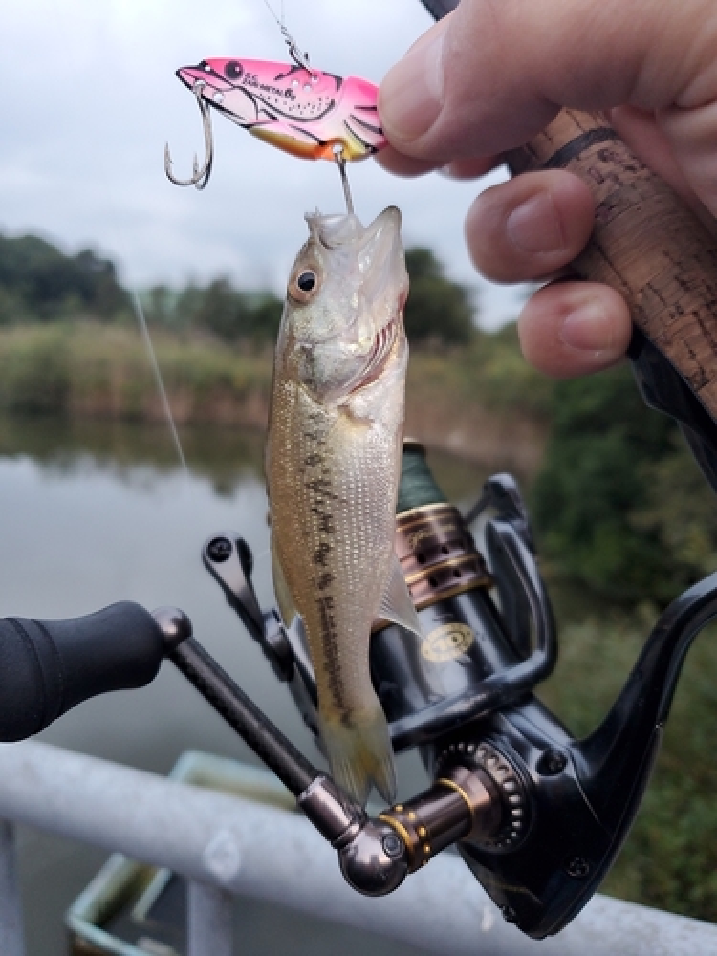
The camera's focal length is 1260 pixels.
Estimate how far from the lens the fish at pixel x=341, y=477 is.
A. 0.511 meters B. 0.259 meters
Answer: B. 0.259 meters
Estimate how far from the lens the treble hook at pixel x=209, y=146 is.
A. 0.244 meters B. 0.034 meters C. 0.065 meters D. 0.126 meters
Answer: A. 0.244 meters
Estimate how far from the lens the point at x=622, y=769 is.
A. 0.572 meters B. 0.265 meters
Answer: B. 0.265 meters
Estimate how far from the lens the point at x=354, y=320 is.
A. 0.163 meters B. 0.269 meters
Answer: B. 0.269 meters
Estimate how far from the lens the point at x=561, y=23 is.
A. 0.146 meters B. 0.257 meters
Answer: B. 0.257 meters
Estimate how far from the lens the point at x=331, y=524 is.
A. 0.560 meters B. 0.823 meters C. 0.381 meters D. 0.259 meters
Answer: D. 0.259 meters
